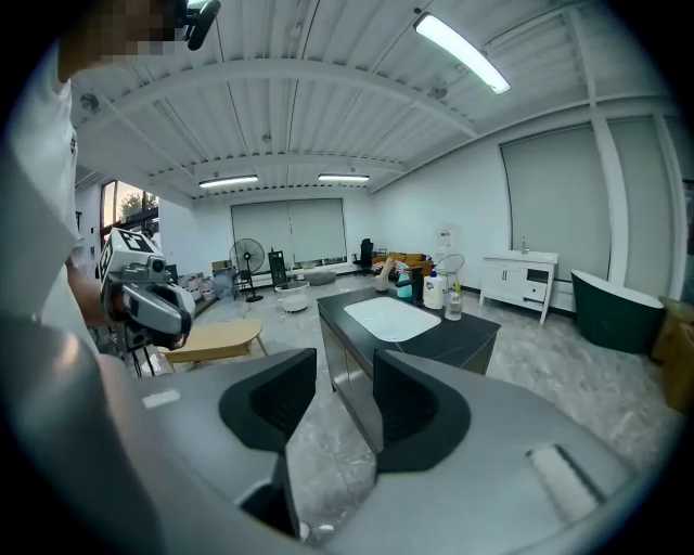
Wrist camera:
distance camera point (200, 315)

About 274.1 cm

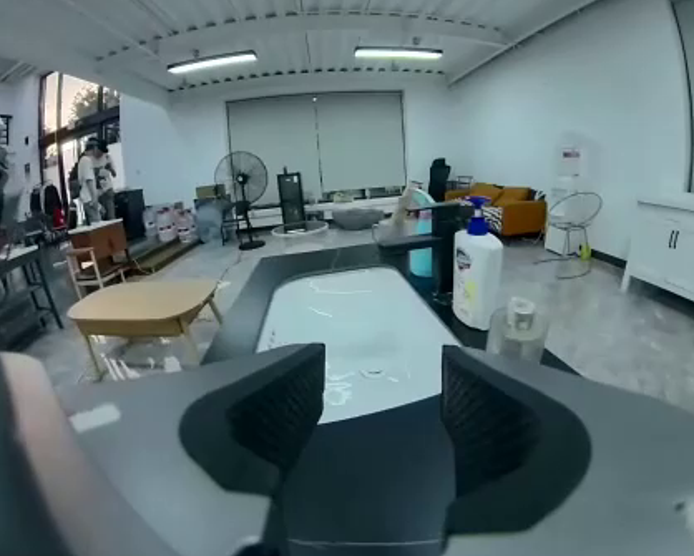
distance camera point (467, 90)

About 348.9 cm

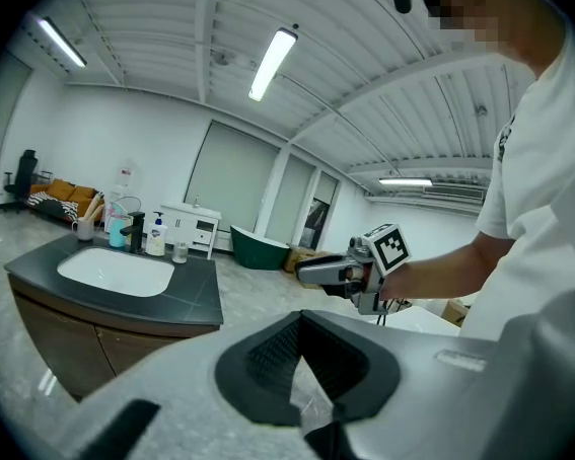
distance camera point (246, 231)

About 315.4 cm

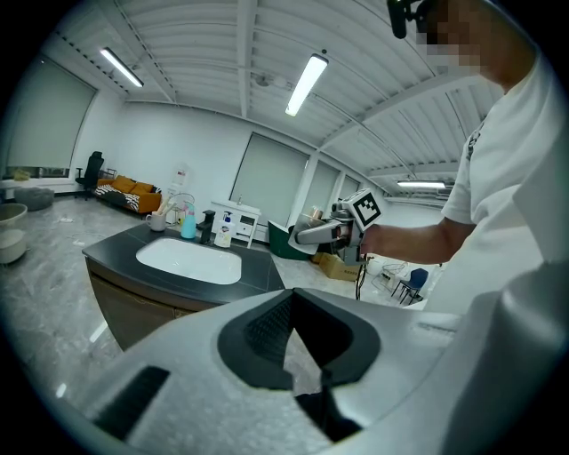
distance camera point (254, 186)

About 314.9 cm

